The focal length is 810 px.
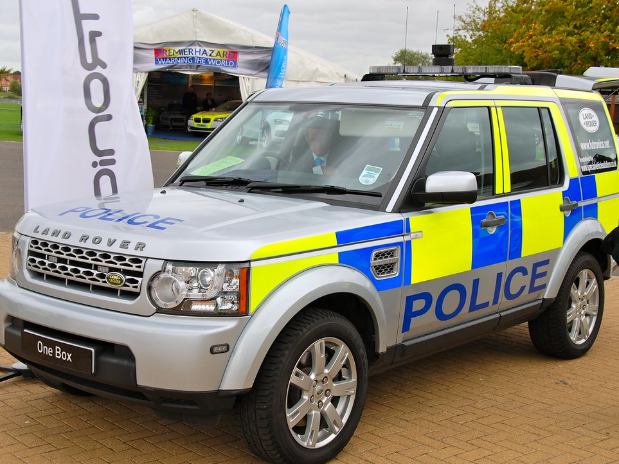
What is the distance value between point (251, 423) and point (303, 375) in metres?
0.35

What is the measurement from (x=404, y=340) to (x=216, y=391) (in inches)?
55.0

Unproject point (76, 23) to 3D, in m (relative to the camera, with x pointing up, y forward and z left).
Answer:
(1.36, 5.27, 1.52)

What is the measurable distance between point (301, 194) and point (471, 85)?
170cm

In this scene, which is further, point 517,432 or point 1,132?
point 1,132

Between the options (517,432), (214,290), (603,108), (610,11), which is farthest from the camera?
(610,11)

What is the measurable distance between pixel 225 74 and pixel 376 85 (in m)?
28.8

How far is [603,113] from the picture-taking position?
21.8ft

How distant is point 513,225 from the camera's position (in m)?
5.29

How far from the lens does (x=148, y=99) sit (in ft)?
110

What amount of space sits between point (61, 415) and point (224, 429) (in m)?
0.98

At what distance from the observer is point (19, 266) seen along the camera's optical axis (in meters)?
4.23

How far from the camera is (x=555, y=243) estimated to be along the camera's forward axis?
576 cm

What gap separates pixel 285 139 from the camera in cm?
514

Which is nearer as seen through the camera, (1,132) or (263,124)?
(263,124)

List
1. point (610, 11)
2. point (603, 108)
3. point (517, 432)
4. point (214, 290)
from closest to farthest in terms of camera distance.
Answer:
point (214, 290) → point (517, 432) → point (603, 108) → point (610, 11)

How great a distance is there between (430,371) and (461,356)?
0.53 meters

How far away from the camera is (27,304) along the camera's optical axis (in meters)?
4.00

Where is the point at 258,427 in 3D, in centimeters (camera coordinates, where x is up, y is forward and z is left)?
(-92, 378, 24)

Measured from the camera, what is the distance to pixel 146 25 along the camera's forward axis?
27.7 meters

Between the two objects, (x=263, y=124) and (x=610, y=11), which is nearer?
(x=263, y=124)

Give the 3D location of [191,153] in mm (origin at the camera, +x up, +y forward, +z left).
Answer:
(552, 5694, 836)

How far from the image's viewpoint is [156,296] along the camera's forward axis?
365 cm
